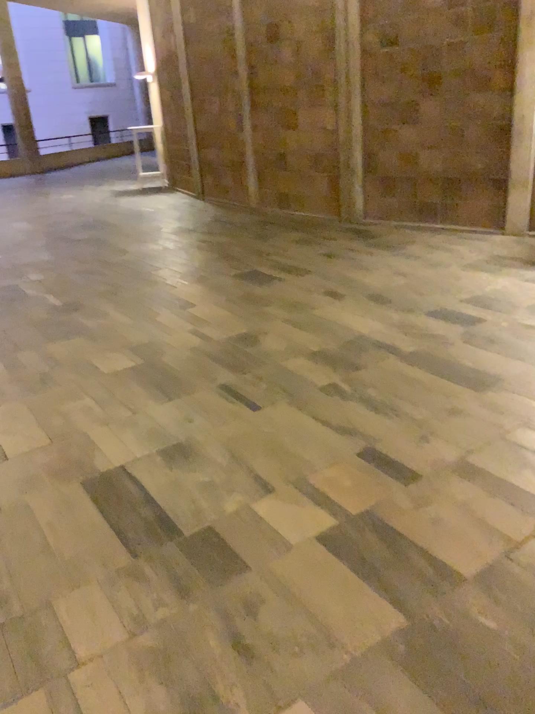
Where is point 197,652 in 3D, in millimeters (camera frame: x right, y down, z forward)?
(-192, 851, 1664)

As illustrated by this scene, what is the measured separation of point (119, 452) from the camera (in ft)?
8.79

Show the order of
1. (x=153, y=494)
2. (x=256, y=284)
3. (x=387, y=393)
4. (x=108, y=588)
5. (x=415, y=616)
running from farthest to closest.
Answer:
(x=256, y=284), (x=387, y=393), (x=153, y=494), (x=108, y=588), (x=415, y=616)

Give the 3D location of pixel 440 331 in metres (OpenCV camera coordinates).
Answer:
(1.09, -0.11, 3.72)

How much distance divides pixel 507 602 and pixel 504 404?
1.27 m

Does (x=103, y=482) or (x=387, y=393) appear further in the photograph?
(x=387, y=393)

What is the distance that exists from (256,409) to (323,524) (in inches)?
37.0

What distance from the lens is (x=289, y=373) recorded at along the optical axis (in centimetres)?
331

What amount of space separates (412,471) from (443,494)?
0.18 meters

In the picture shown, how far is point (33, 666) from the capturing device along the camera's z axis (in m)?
1.66

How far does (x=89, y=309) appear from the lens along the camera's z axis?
15.3 ft

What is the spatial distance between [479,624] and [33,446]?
2.05 metres

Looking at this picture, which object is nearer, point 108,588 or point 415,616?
point 415,616

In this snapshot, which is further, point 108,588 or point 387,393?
point 387,393

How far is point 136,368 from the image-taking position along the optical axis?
3.56m

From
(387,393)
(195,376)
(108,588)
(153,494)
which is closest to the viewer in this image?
(108,588)

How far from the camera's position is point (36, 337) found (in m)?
4.19

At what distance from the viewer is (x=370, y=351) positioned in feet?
11.5

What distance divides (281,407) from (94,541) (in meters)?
1.15

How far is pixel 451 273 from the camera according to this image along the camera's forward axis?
15.8ft

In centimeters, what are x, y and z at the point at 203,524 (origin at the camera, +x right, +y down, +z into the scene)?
(-23, 64, 217)

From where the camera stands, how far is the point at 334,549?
1.99 metres

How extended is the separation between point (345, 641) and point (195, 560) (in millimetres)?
588
